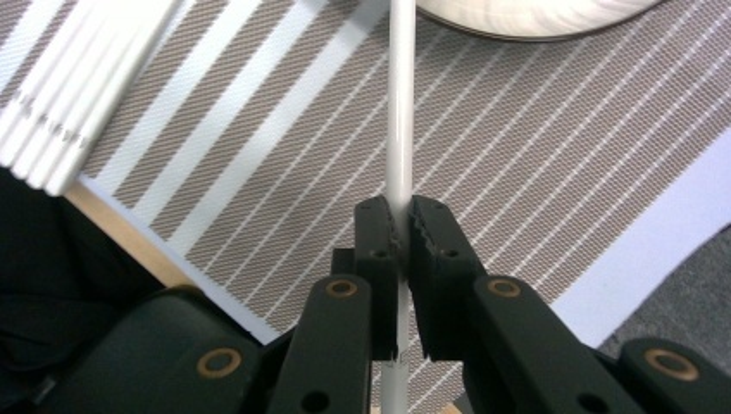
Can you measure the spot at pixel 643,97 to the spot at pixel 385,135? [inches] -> The 3D distance between the spot at pixel 643,97 and the spot at pixel 385,135 comes to 4.7 inches.
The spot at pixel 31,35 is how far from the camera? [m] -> The camera sees the spot at pixel 31,35 at a depth of 0.171 metres.
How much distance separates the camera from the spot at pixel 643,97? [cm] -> The spot at pixel 643,97 lies at roughly 17.0 centimetres from the camera.
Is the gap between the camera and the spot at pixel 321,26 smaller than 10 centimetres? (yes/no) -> No.
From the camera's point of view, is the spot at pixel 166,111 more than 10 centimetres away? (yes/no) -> Yes.
